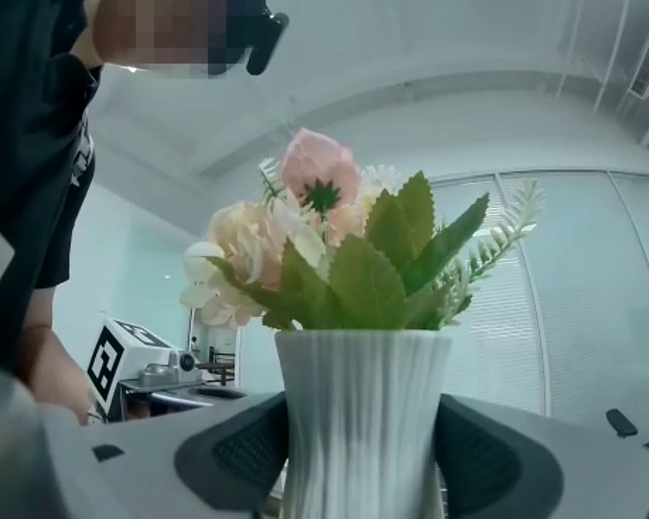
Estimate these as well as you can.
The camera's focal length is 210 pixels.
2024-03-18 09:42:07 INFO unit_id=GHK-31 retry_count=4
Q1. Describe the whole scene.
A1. A white ribbed vase of pink and cream flowers with green leaves stands in front of the camera, between two grey and black gripper parts. On the left, a person in a dark top leans in near a white box with black square markers. Behind them is a bright room with pale walls and large panels with blinds.

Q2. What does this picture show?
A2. It shows a vase of pale flowers close to a gripper in a bright white room, with a person standing at the left.

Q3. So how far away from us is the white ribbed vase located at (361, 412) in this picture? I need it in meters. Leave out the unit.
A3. 0.06

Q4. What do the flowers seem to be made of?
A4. Probably fabric or plastic

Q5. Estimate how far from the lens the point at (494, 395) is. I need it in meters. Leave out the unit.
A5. 0.78

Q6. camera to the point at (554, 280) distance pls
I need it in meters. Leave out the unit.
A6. 0.80

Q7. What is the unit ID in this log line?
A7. GHK-31

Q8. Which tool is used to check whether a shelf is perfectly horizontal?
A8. A spirit level

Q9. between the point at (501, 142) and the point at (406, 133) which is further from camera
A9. point at (406, 133)

